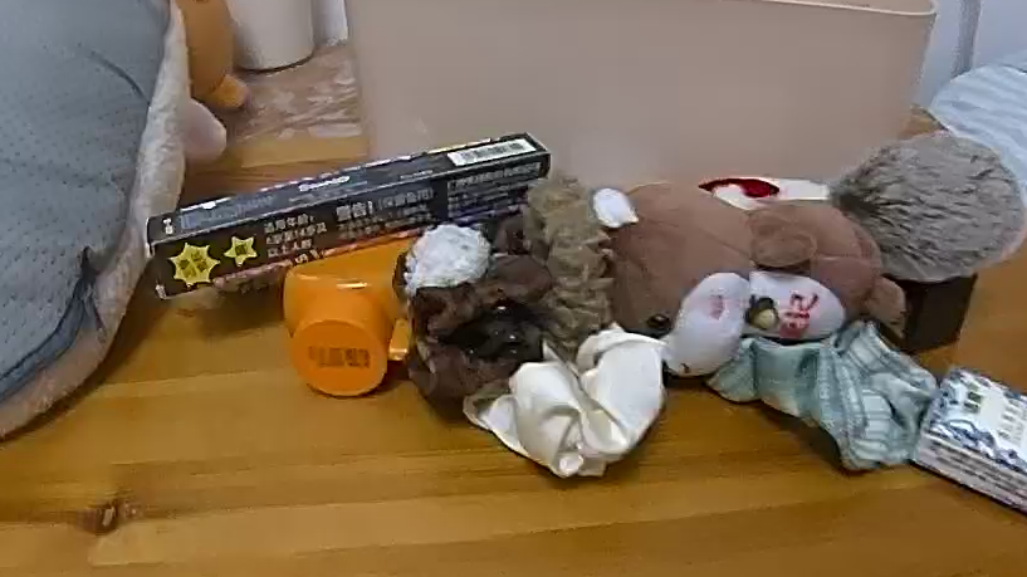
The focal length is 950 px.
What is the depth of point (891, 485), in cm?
31.4
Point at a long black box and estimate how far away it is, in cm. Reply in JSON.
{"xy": [348, 195], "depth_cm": 34.2}
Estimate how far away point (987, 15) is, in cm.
76.8
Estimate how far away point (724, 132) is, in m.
0.427
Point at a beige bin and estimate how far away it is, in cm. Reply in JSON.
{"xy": [637, 44], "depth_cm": 39.4}
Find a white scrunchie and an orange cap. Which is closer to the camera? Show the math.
White scrunchie: pixel (587, 402), depth ≈ 28.7 cm
Orange cap: pixel (342, 333), depth ≈ 32.7 cm
Compare the depths: 28.7 < 32.7
Closer to the camera: white scrunchie
